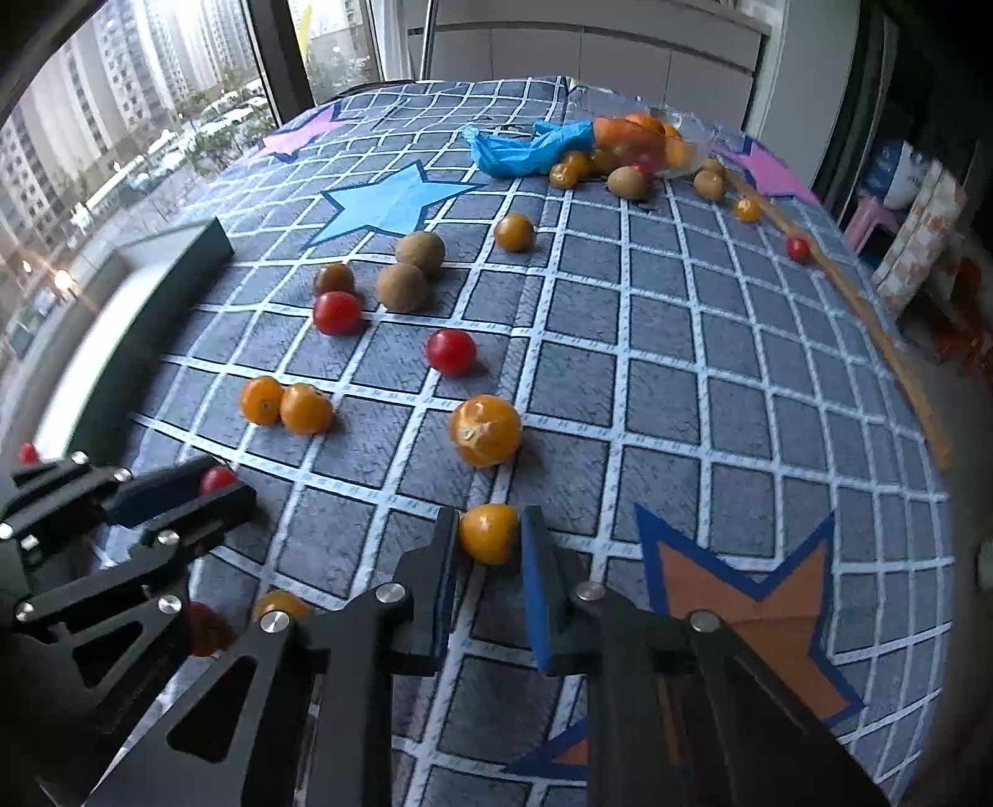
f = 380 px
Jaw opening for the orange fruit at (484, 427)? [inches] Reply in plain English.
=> The estimated width of the orange fruit at (484, 427) is 0.9 inches.
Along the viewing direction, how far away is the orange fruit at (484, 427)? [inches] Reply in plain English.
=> The orange fruit at (484, 427) appears at a camera distance of 4.9 inches.
